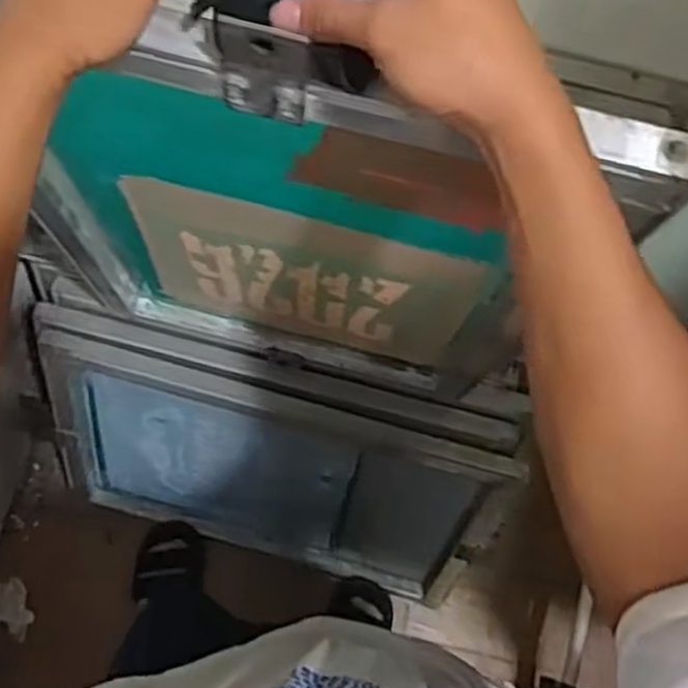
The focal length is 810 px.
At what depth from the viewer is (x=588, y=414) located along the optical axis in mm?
363

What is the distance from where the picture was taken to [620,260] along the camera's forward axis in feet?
1.144

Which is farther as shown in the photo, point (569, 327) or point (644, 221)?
point (644, 221)

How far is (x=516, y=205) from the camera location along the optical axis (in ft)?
1.188

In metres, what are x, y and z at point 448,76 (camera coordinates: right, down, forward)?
(0.044, -0.113, 0.347)

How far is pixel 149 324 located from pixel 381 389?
312 millimetres

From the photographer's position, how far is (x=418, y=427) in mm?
1088

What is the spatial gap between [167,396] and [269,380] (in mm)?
177

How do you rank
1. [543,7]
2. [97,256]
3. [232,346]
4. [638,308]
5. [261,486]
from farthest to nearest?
[261,486], [232,346], [97,256], [543,7], [638,308]

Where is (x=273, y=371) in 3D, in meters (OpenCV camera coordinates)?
(-0.093, 0.036, 1.065)

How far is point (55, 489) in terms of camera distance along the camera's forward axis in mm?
1434

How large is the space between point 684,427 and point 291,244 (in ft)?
1.435

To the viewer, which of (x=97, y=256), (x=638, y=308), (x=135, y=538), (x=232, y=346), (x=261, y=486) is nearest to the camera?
(x=638, y=308)

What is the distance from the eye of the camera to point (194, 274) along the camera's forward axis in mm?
901

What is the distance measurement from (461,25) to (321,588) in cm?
122.8

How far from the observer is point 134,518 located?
1426 mm

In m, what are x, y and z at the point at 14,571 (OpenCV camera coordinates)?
(-0.584, 0.404, 1.424)

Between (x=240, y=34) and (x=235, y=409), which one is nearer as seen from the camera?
(x=240, y=34)

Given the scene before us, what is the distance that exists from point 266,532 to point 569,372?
1080mm

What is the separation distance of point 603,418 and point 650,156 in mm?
146

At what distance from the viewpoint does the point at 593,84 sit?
0.693m

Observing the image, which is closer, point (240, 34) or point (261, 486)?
point (240, 34)

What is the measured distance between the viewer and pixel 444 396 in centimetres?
102.9
